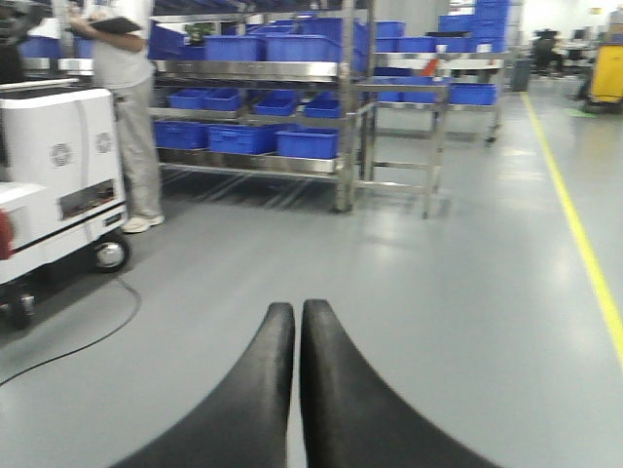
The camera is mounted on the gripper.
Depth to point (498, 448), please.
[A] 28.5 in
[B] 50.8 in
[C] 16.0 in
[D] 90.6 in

B

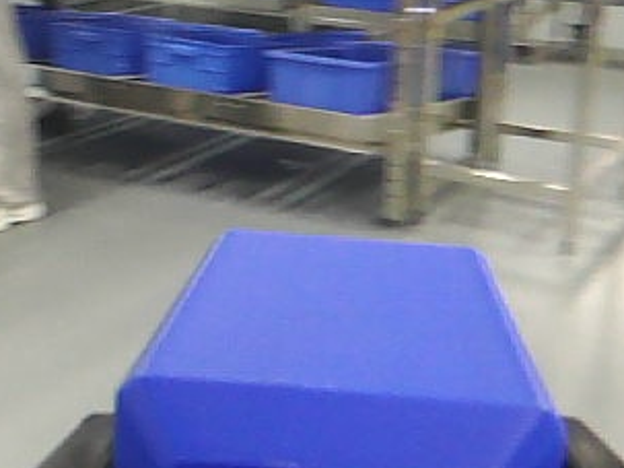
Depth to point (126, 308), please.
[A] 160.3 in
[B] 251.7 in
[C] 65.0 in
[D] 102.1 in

D

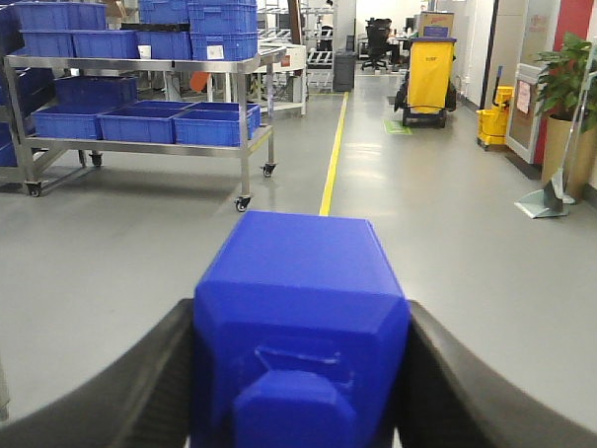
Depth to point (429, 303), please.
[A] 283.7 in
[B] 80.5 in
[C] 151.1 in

B

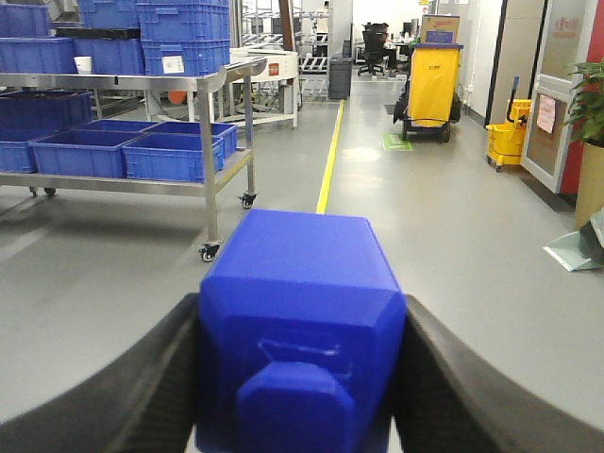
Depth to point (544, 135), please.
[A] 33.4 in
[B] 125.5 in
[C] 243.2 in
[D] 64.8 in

B

